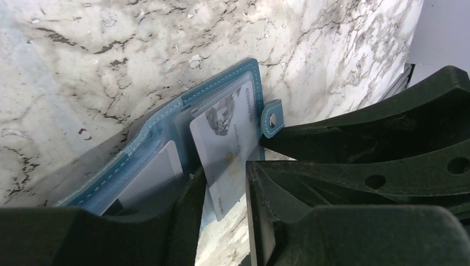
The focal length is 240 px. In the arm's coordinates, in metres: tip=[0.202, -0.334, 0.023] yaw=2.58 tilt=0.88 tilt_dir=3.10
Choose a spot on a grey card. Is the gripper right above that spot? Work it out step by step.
Grey card: at (221, 144)
Where the gripper would land: (225, 165)
Offset right in the picture ≈ -0.002 m
Offset up in the picture ≈ 0.016 m
Picture right, in the arm's axes = (cos(yaw), sin(yaw)) = (cos(2.58), sin(2.58)) = (-0.846, 0.533)
Picture up, in the arm's axes = (-sin(yaw), cos(yaw)) = (-0.533, -0.846)
Move = offset right × picture right + offset up × picture up = -0.002 × (-0.846, 0.533) + 0.016 × (-0.533, -0.846) = (-0.007, -0.015) m
Goal = tip + move = (0.202, -0.334) + (-0.007, -0.015) = (0.195, -0.349) m
Length of the move = √((-0.007)² + (-0.015)²) = 0.017 m
Lined up (within 0.02 m)? 0.017 < 0.02, so yes
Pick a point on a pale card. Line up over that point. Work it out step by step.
Pale card: at (161, 166)
Where the gripper would land: (225, 165)
Offset right in the picture ≈ -0.045 m
Offset up in the picture ≈ 0.024 m
Picture right, in the arm's axes = (cos(yaw), sin(yaw)) = (cos(2.58), sin(2.58)) = (-0.846, 0.533)
Picture up, in the arm's axes = (-sin(yaw), cos(yaw)) = (-0.533, -0.846)
Move = offset right × picture right + offset up × picture up = -0.045 × (-0.846, 0.533) + 0.024 × (-0.533, -0.846) = (0.025, -0.044) m
Goal = tip + move = (0.202, -0.334) + (0.025, -0.044) = (0.227, -0.378) m
Length of the move = √(0.025² + (-0.044)²) = 0.051 m
Lined up before moving (within 0.02 m)? 0.051 ≥ 0.02, so no
